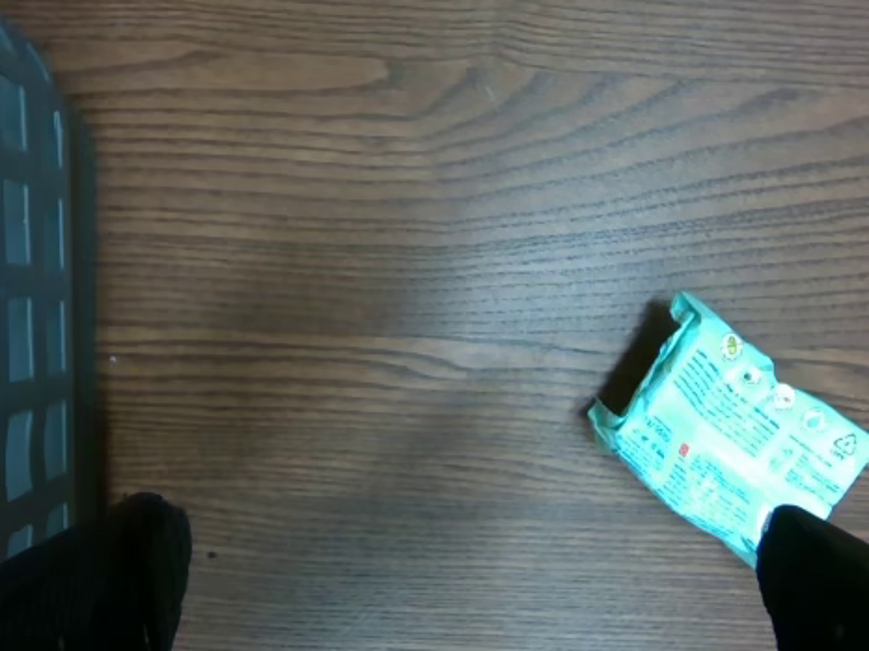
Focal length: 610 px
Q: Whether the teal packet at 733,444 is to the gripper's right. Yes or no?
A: yes
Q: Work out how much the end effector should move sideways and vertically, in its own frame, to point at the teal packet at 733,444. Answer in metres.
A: 0.111 m right, then 0.085 m down.
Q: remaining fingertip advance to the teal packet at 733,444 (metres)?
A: Approx. 0.131 m.
